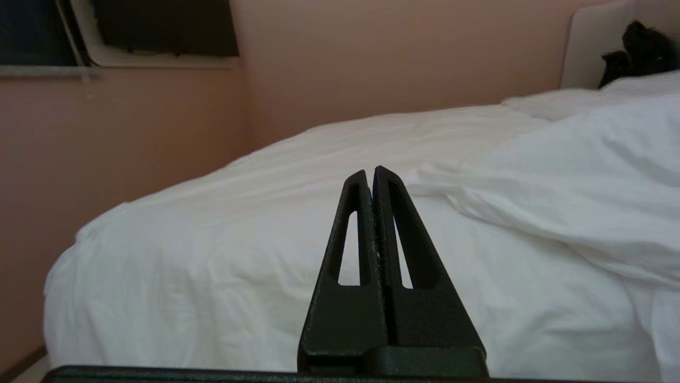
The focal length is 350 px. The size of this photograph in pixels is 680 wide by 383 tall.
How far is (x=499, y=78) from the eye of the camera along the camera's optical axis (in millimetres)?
2641

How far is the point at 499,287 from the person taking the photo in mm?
466

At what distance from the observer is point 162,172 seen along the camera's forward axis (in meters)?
1.995

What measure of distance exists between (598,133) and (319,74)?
248.4 centimetres

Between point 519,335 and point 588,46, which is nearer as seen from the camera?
point 519,335

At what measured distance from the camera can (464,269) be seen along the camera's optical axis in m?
0.492

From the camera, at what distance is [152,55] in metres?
1.930

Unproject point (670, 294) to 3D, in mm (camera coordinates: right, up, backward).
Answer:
(356, -106, -367)

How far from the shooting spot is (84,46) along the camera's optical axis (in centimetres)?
150.2

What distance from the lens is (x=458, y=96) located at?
2.738 m

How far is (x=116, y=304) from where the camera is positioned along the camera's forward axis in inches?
24.98

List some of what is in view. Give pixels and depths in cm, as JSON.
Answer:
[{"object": "duvet", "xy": [265, 250], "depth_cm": 57.9}]

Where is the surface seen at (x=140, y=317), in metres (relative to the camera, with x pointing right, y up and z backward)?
(-0.355, -0.216, -0.614)

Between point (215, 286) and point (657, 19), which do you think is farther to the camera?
point (657, 19)

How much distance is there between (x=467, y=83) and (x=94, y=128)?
2466mm

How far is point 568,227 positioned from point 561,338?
14.1cm

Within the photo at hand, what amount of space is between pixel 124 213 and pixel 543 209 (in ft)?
2.734

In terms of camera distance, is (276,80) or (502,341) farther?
(276,80)
